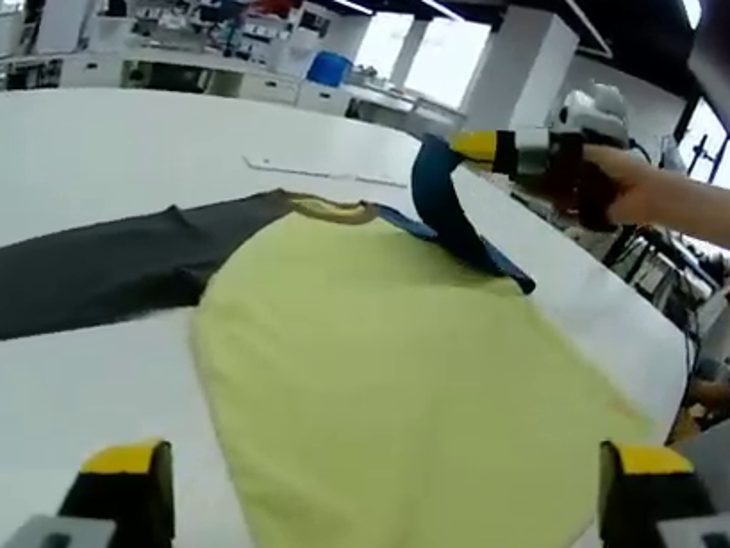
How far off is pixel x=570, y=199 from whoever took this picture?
0.337 m.
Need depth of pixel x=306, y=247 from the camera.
0.357 m.
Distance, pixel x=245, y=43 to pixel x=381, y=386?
6.298 m.
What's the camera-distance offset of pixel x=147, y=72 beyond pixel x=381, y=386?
2.173 m.
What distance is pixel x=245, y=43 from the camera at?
4.937 m.
